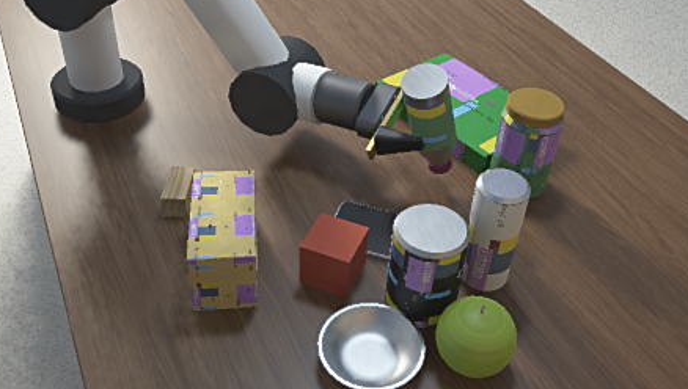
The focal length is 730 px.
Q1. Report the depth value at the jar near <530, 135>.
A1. The jar near <530, 135> appears at a camera distance of 828 mm.

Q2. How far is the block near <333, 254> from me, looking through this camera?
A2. The camera sees the block near <333, 254> at a depth of 739 mm.

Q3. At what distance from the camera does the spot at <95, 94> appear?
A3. From the viewpoint of this photo, the spot at <95, 94> is 965 mm away.

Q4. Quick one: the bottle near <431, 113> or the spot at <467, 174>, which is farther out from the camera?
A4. Between the spot at <467, 174> and the bottle near <431, 113>, the object deeper in the scene is the spot at <467, 174>.

